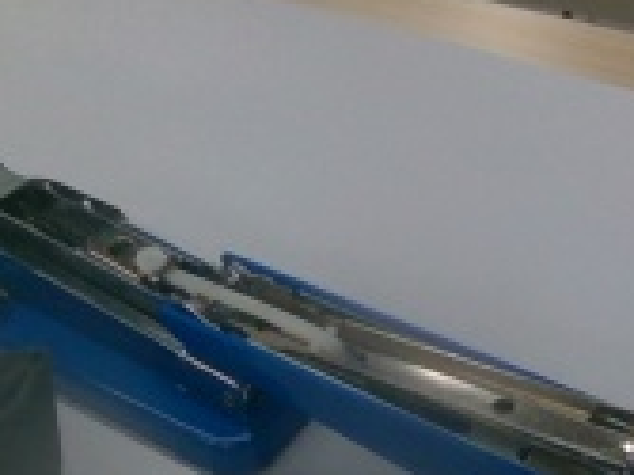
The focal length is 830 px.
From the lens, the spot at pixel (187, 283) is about 0.197 m away.
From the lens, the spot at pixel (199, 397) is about 0.193 m away.
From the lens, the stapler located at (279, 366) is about 0.174 m away.
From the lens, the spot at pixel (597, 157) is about 0.287 m away.
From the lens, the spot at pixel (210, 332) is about 0.184 m away.
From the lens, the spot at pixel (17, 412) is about 0.079 m away.
